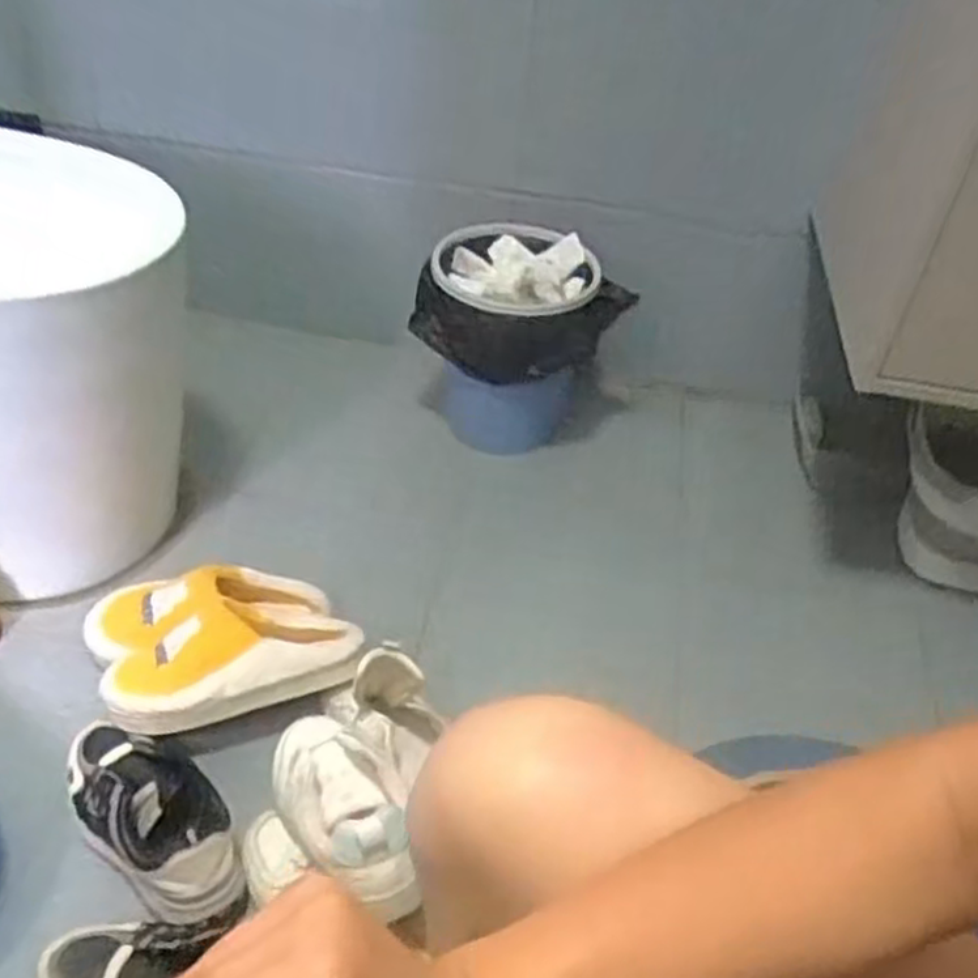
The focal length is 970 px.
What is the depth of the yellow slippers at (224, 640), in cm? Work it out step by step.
Opposite edges: (102, 700), (356, 625)
Physical size ≈ 27.1 cm
Apparent size = √((356 − 102)² + (700 − 625)²) = 265 px
Depth = focal length × physical size / apparent size = 970 × 27.1 / 265 = 99.2 cm
